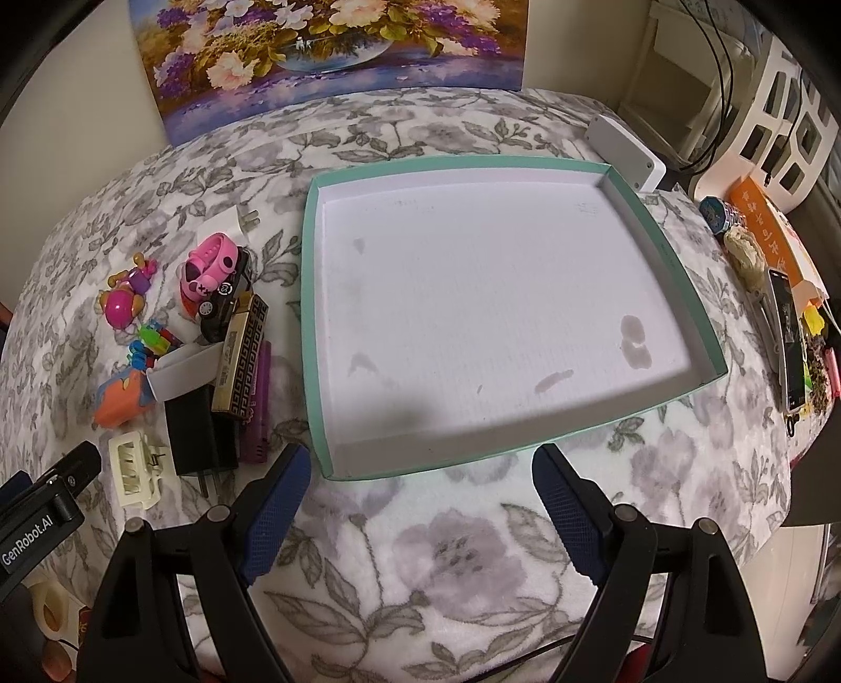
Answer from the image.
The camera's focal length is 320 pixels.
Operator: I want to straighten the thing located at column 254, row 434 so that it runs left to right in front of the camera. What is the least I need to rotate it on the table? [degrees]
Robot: ~87 degrees
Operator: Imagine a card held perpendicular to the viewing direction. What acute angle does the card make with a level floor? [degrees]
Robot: ~24 degrees
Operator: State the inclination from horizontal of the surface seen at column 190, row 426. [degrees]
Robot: ~8 degrees
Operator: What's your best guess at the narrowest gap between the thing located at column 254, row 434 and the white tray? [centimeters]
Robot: ~3.1 cm
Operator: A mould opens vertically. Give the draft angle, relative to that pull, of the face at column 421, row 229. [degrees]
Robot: ~90 degrees
